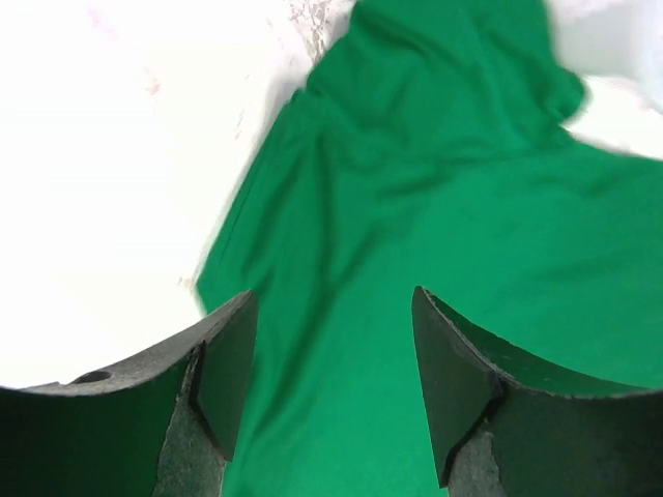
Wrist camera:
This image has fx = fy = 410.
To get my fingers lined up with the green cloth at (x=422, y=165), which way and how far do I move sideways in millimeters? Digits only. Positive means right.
62

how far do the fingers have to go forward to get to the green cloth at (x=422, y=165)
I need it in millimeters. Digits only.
148

